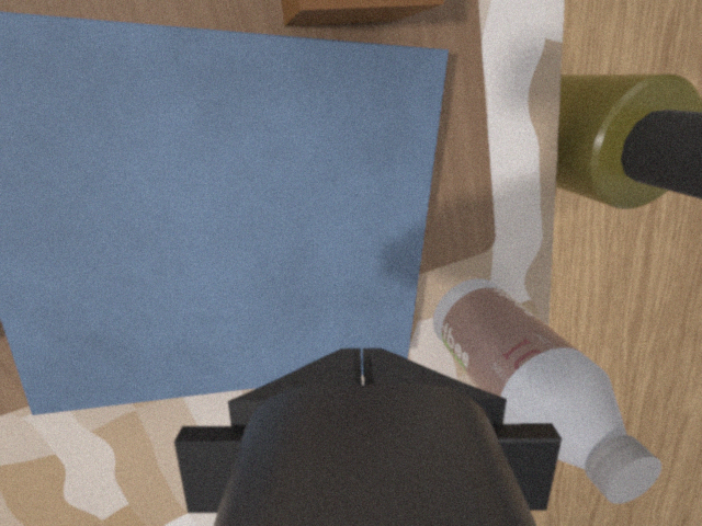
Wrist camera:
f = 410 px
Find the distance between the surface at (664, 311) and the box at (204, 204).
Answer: 206.0 centimeters.
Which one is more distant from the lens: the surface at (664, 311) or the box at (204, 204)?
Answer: The surface at (664, 311).
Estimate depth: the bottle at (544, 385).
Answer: 21.9 centimeters.
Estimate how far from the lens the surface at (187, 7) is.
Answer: 20.4 centimeters.
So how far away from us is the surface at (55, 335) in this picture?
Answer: 22.4 centimeters.
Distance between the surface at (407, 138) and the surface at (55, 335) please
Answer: 21.9 centimeters.
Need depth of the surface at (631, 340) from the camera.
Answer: 174.8 centimeters.
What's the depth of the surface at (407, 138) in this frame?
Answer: 22.8 centimeters.
